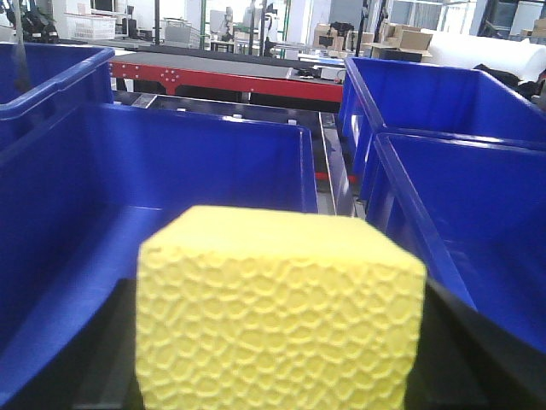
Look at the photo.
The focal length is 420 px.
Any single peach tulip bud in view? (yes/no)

no

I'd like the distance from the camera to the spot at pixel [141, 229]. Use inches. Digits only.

25.9

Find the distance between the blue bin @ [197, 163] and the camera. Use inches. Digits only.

26.5

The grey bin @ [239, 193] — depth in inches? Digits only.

not in frame

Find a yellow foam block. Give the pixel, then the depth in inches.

[281, 308], 3.2 inches

